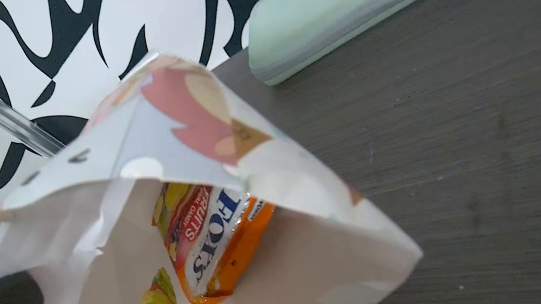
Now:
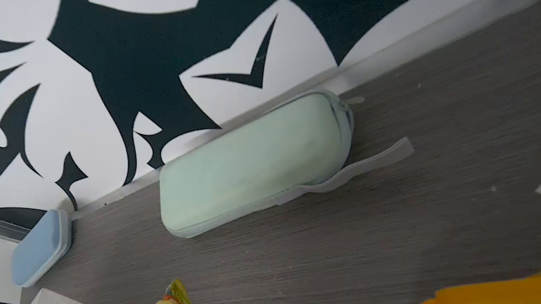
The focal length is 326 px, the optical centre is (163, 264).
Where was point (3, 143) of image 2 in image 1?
[78, 7]
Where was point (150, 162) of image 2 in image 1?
[227, 46]
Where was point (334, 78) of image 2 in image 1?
out of view
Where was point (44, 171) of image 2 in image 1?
[111, 57]
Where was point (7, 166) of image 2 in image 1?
[75, 47]
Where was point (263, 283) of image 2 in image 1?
[372, 100]
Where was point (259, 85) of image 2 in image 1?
out of view
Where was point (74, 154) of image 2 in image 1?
[148, 30]
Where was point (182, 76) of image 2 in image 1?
out of view
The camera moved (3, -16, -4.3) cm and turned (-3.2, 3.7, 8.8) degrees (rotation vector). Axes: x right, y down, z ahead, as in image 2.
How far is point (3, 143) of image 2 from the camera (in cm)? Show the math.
Same point in image 1: (78, 7)
Lens distortion: small, but non-square pixels can throw off triangulation
Estimated depth ≈ 44.1 cm
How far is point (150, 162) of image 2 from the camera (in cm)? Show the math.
Same point in image 1: (227, 46)
Lens distortion: small, but non-square pixels can throw off triangulation
Estimated depth ≈ 44.8 cm
